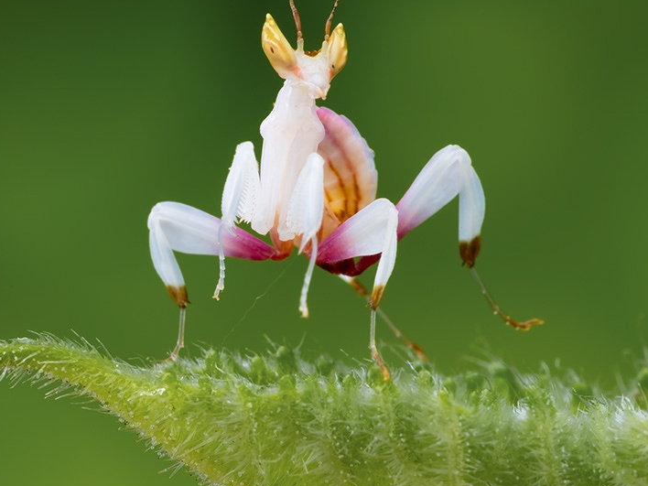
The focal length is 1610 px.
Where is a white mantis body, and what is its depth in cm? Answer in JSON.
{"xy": [316, 189], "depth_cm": 6.6}
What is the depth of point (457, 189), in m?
0.070
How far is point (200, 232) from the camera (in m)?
0.069
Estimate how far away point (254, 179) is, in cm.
7.0
